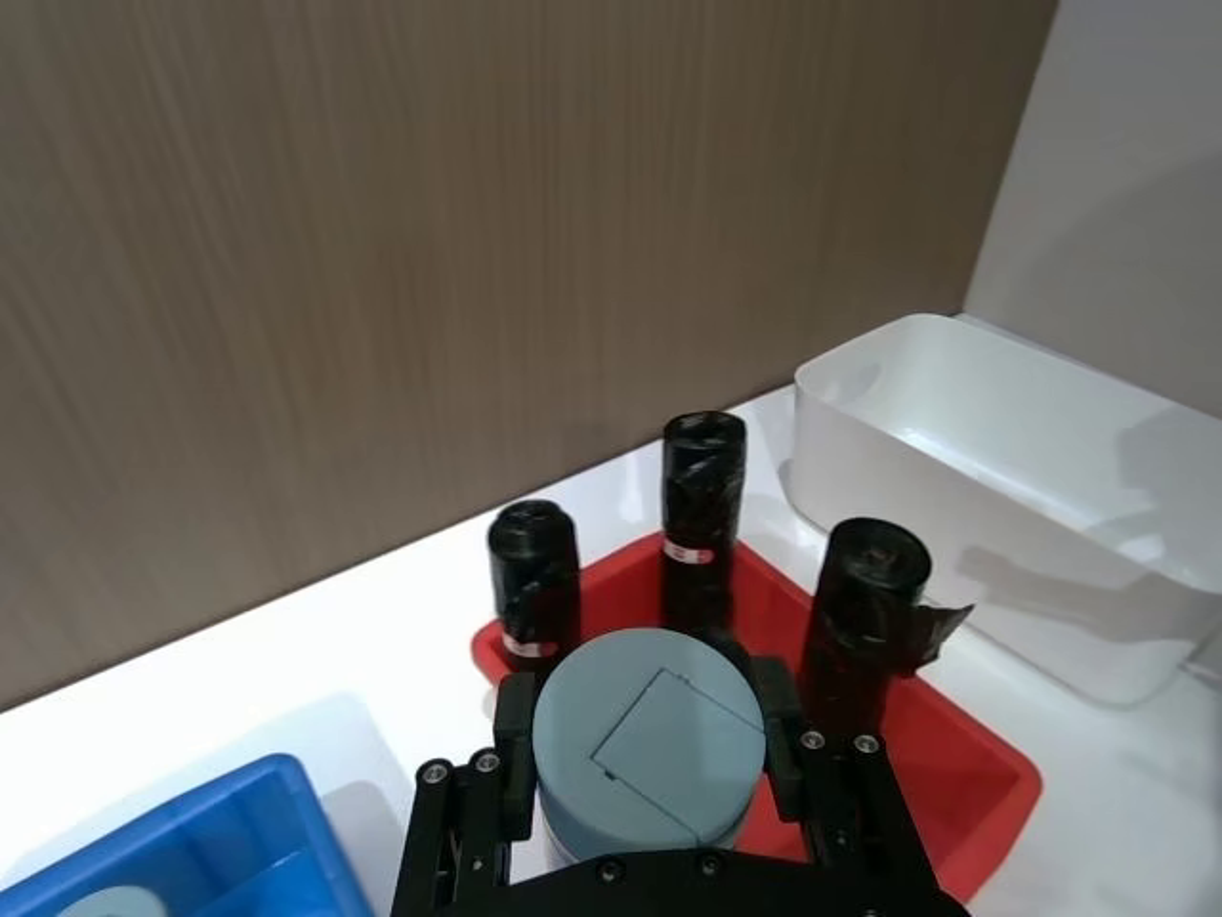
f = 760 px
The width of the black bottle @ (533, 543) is 4.1 cm.
